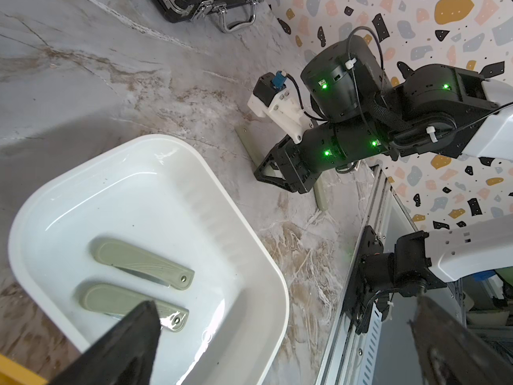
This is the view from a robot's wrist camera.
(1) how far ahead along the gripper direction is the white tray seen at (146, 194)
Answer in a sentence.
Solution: Looking down the gripper's axis, the fingertips are behind the white tray seen at (146, 194) by 7.3 in.
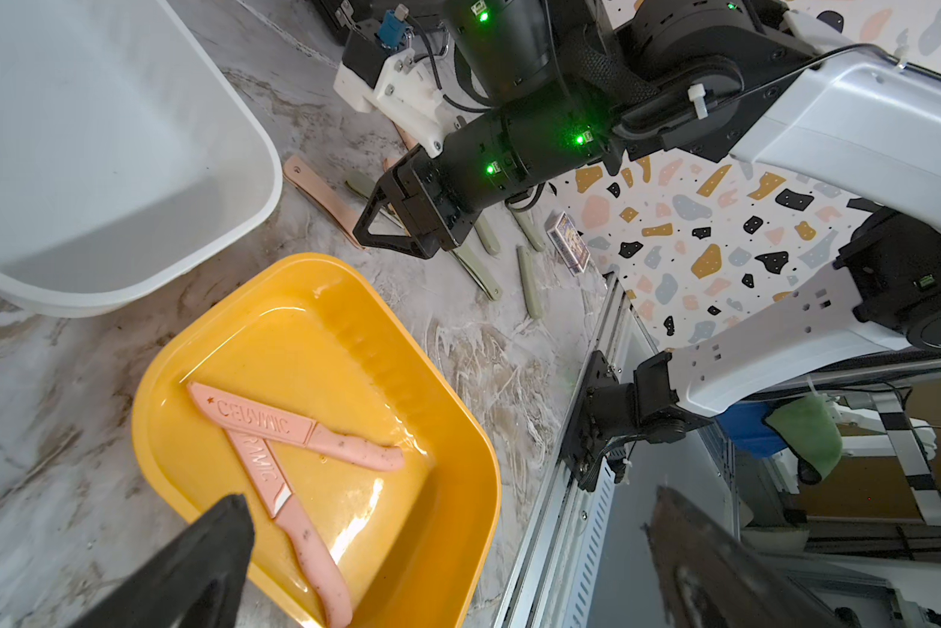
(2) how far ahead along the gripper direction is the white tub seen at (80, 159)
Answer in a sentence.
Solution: Looking down the gripper's axis, the fingertips are behind the white tub seen at (80, 159) by 7.5 in.
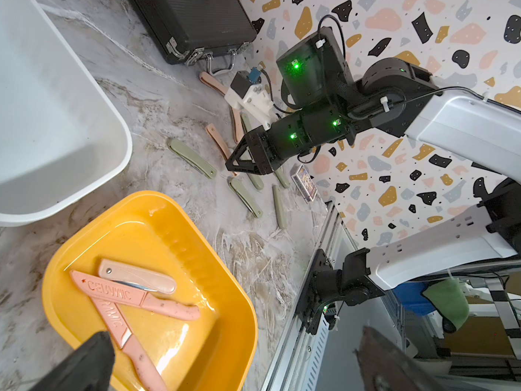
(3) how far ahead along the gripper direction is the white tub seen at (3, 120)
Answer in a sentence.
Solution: Looking down the gripper's axis, the fingertips are behind the white tub seen at (3, 120) by 8.0 in.
